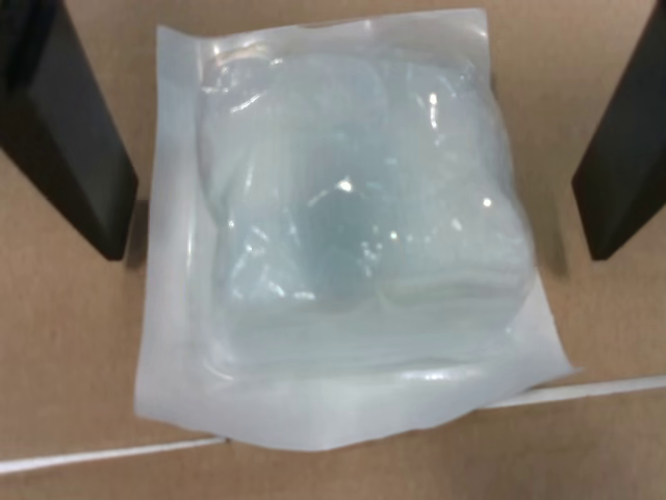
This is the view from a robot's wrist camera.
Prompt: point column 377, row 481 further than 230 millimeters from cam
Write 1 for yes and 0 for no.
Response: 0

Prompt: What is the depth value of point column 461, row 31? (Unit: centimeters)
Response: Approximately 14.1 centimeters.

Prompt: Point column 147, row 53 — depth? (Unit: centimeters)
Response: Approximately 13.9 centimeters.

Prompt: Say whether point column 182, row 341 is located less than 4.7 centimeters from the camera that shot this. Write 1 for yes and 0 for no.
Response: 0

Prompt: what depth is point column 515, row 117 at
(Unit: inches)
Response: Approximately 5.4 inches.

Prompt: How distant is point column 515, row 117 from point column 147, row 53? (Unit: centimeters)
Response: Approximately 8.0 centimeters.

